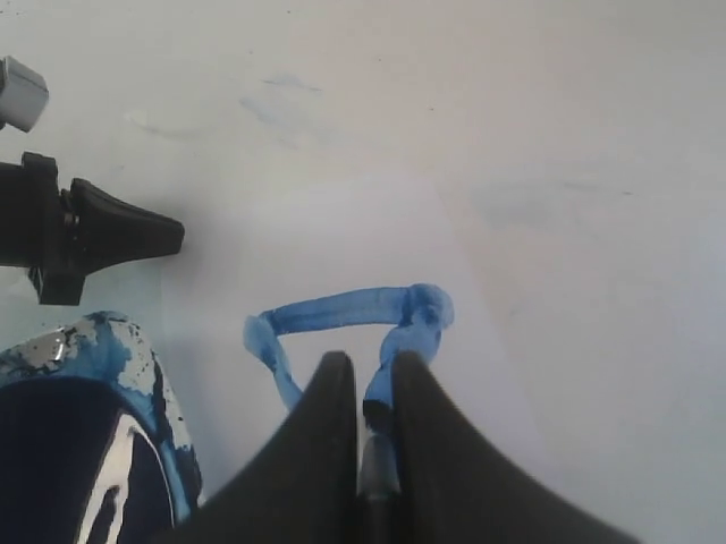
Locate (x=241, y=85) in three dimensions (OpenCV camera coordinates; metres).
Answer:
(-0.109, -0.146, 0.506)

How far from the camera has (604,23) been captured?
49.2cm

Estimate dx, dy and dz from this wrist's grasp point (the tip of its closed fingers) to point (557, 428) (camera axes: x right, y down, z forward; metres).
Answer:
(0.111, 0.070, 0.203)

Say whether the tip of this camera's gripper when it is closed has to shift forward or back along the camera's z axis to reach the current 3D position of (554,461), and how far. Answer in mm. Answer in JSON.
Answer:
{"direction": "forward", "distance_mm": 194}

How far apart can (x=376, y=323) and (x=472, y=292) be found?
6.7 cm

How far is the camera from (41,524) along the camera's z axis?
322 millimetres

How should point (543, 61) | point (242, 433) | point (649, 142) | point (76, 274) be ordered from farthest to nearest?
point (543, 61), point (649, 142), point (242, 433), point (76, 274)

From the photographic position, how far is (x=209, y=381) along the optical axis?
362 mm

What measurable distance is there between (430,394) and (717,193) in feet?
1.25

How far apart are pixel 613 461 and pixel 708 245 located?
0.529 feet

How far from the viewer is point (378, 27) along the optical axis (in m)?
0.53

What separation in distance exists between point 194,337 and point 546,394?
22.9cm

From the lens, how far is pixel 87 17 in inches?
23.11

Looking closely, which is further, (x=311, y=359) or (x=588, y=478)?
(x=311, y=359)

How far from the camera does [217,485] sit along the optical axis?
0.33 m

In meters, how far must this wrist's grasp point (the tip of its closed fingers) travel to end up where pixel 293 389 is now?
0.24

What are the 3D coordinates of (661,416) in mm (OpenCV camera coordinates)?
(170, 96, 320)

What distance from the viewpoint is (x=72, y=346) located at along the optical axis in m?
0.37

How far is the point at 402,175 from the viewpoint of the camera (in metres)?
0.43

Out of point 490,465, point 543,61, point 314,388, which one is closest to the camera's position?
point 490,465

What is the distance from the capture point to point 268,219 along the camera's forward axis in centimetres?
42.4

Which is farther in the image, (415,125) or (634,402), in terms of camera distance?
(415,125)

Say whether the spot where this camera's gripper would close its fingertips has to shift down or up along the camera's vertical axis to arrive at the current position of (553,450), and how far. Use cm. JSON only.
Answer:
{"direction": "down", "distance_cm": 8.1}

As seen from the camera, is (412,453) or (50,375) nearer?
(412,453)

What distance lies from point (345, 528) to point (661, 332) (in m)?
0.31

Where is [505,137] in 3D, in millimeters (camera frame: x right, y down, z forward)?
(112, -86, 439)

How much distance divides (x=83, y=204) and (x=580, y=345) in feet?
1.05
